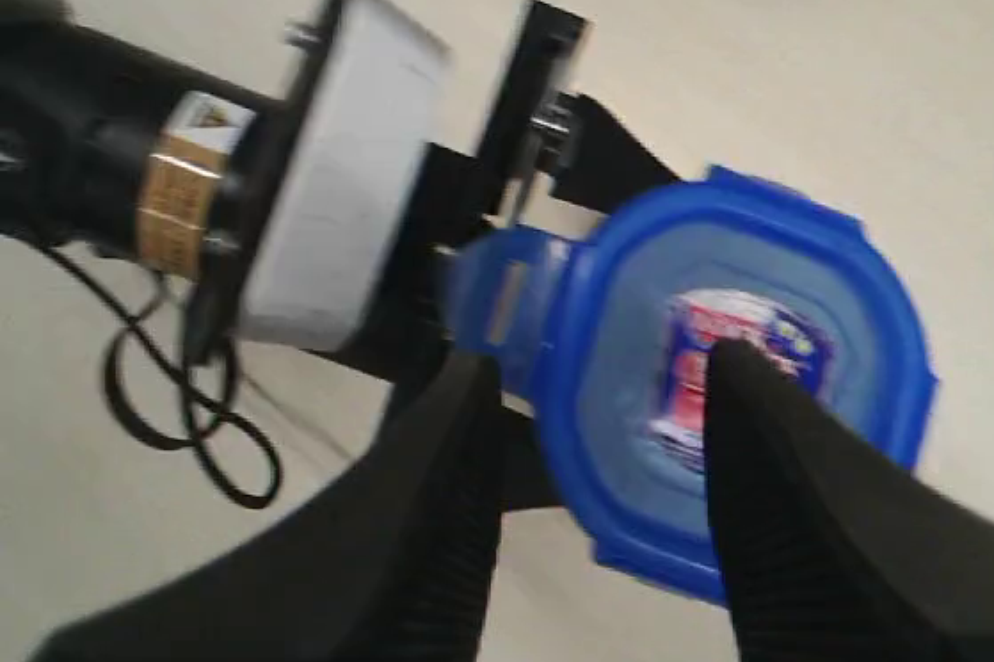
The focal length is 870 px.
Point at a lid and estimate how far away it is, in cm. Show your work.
Location: (729, 255)
Endpoints: (559, 482), (881, 256)
Apparent span = √((881 - 559)² + (482 - 256)²) = 393 px
Physical span ≈ 7.5 cm
Depth = focal length × physical span / apparent span = 870 × 7.5 / 393 = 16.6 cm
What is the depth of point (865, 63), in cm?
35.2
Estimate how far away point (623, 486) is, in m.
0.167
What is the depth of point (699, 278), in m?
0.172
